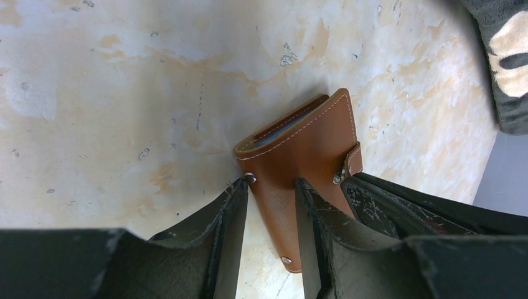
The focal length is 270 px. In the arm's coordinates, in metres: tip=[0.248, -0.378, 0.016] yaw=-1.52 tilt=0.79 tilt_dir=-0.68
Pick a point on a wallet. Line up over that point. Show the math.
Wallet: at (305, 146)
Spot straight below the gripper: (268, 184)
Offset right in the image ≈ 0.019 m
Offset up in the image ≈ 0.021 m
Image right, in the arm's axes = (cos(yaw), sin(yaw)) = (cos(-1.52), sin(-1.52)) = (0.051, -0.999)
Image up, in the arm's axes = (-sin(yaw), cos(yaw)) = (0.999, 0.051)
Move = offset right × image right + offset up × image up = 0.019 × (0.051, -0.999) + 0.021 × (0.999, 0.051) = (0.022, -0.018) m
Target = tip + move = (0.248, -0.378) + (0.022, -0.018) = (0.270, -0.396) m
Distance to move = √(0.022² + (-0.018)²) = 0.028 m
Lined up to begin with (within 0.02 m)? 0.028 ≥ 0.02, so no
